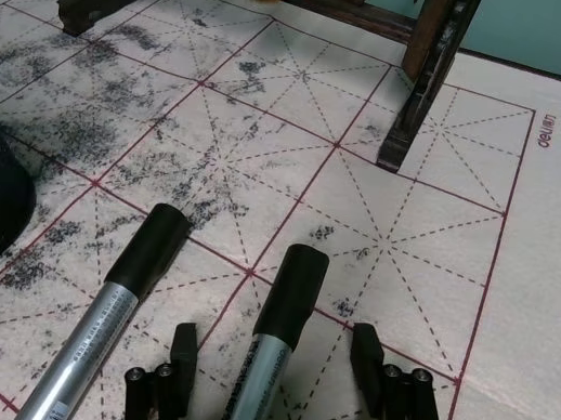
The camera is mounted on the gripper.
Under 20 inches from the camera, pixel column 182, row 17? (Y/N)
Y
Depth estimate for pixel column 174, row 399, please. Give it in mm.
135 millimetres
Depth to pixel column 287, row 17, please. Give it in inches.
13.6 inches
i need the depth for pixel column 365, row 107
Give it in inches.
11.2 inches
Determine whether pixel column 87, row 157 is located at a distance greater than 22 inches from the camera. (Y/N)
N
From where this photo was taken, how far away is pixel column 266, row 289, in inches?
7.9 inches
